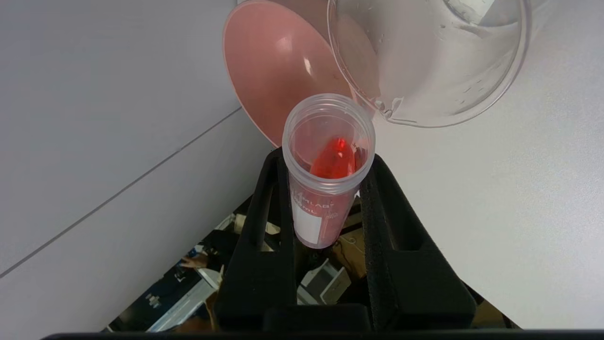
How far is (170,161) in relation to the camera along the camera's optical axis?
42.1 cm

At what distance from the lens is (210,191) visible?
585 mm

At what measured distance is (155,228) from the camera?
0.51 meters

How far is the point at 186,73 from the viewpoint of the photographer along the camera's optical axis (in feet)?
1.13

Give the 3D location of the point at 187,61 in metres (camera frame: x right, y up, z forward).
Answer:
(-0.123, 0.116, 0.332)

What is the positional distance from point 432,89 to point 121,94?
0.934 ft

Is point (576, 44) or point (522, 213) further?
point (522, 213)

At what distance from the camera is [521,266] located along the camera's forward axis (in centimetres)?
29.9

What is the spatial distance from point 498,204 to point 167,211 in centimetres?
46.2

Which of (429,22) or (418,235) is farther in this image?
(429,22)

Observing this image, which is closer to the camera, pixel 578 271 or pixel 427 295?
pixel 427 295

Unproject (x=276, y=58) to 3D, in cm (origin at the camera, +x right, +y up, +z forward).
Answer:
(-2.2, 10.8, 30.0)

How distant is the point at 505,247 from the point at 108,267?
0.53 meters

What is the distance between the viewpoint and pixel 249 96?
0.31 m

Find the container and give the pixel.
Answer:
(439, 56)

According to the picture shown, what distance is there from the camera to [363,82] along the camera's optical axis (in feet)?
0.68

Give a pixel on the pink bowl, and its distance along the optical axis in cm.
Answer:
[278,71], 30.9 cm

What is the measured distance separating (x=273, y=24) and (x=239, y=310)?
256mm

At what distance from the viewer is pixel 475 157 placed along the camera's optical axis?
0.853 ft
